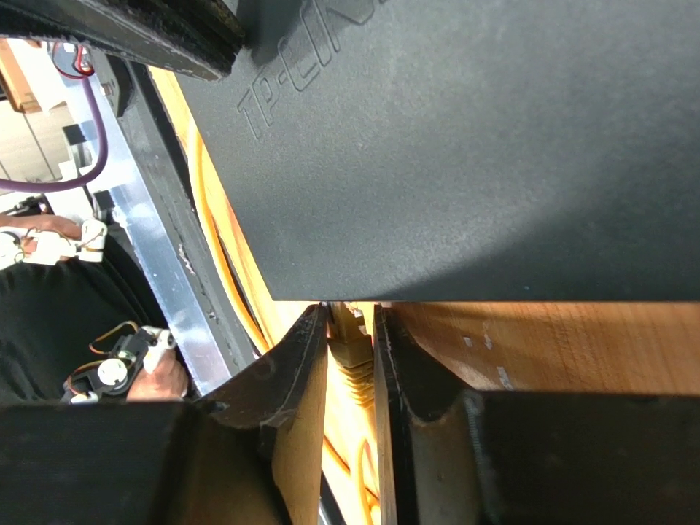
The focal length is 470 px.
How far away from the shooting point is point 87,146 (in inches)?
29.19

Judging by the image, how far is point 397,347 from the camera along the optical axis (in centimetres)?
10.4

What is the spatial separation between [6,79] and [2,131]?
602 millimetres

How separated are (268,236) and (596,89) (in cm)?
10.8

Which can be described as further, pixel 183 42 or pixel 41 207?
pixel 41 207

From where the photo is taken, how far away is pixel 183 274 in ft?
1.452

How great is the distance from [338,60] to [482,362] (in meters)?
0.081

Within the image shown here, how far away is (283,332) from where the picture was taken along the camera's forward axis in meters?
0.264

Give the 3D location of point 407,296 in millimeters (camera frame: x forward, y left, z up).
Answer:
(91, -11, -7)

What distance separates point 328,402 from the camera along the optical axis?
23.9 cm

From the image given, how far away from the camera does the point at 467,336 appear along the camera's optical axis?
0.120m

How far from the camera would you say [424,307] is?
13.0cm

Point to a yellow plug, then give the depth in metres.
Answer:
[351, 355], 0.137 metres

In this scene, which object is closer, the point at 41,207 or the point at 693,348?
the point at 693,348

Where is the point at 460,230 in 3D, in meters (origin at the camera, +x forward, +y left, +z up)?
(0.070, -0.016, 0.005)

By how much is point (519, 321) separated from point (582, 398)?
0.071 metres

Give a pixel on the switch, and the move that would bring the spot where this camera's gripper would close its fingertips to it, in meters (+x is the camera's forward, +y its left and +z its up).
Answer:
(548,143), offset (-0.099, -0.021, 0.030)

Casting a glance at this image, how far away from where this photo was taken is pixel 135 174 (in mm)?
440

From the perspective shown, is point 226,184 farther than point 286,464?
Yes
